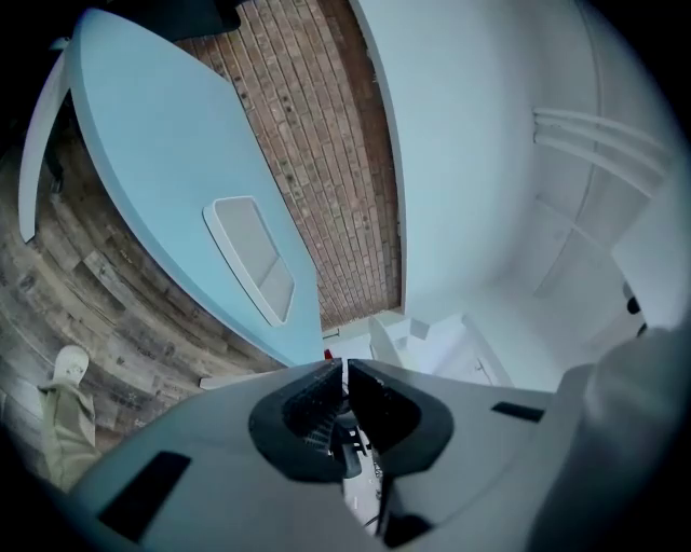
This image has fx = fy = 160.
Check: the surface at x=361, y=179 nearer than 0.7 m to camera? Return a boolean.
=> false
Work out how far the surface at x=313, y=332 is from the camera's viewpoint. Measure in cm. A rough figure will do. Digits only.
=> 71
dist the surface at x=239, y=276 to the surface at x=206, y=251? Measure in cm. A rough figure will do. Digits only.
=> 8
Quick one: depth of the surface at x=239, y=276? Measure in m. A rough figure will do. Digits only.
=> 0.30
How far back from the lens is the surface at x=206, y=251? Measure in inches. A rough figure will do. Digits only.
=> 9
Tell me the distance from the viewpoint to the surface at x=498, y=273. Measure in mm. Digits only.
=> 1711
